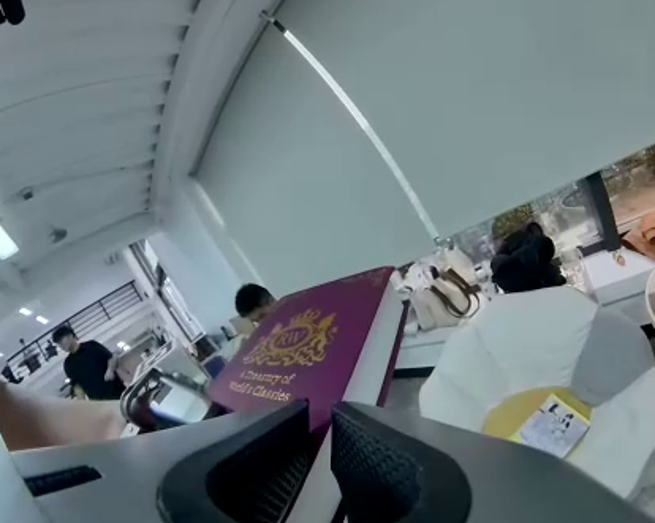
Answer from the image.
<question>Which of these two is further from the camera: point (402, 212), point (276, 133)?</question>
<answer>point (276, 133)</answer>
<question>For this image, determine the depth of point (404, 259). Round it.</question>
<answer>1.4m</answer>
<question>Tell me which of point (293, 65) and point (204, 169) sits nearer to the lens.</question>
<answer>point (293, 65)</answer>
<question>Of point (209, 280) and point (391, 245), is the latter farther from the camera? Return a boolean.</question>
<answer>false</answer>
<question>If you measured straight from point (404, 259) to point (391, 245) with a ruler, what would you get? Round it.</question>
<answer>0.1m</answer>
